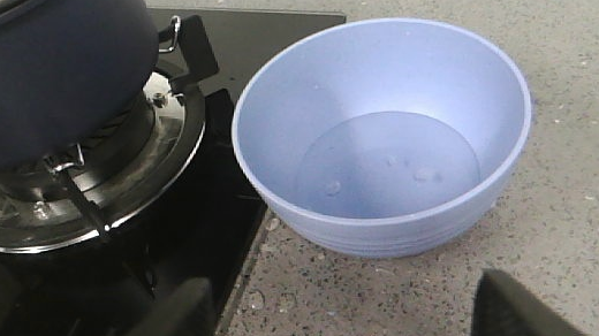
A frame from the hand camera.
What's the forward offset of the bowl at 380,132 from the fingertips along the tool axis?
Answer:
23.2 centimeters
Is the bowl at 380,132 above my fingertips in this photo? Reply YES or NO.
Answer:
YES
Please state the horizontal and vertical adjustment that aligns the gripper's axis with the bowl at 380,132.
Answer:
2.3 centimeters to the right; 3.4 centimeters down
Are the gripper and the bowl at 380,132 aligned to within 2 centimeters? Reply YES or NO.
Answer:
NO
